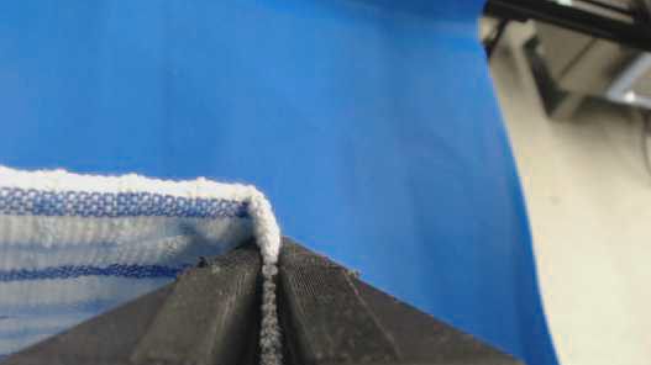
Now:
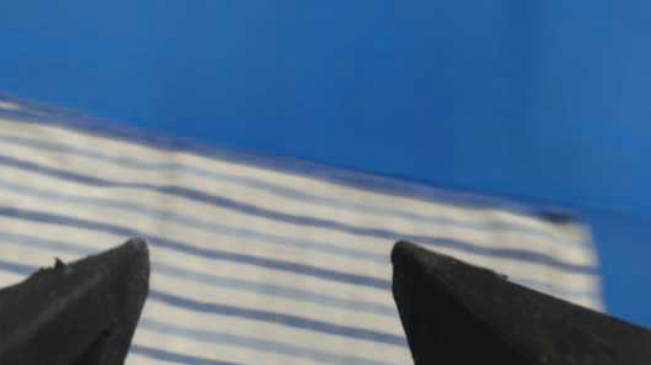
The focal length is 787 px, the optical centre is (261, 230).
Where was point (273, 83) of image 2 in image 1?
out of view
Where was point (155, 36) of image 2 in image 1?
out of view
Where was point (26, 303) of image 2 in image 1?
on the gripper
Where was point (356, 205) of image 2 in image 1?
out of view
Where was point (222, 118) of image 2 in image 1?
out of view
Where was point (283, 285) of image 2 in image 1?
out of view
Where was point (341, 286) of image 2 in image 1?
out of view
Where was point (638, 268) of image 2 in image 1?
out of view
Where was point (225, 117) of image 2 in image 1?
out of view
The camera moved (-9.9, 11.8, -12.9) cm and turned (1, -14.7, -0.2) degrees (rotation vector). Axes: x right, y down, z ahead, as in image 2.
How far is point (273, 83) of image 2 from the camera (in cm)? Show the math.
Same point in image 1: out of view, so can't triangulate
Depth ≈ 42.1 cm
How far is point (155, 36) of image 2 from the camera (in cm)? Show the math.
Same point in image 1: out of view, so can't triangulate
Depth ≈ 42.8 cm
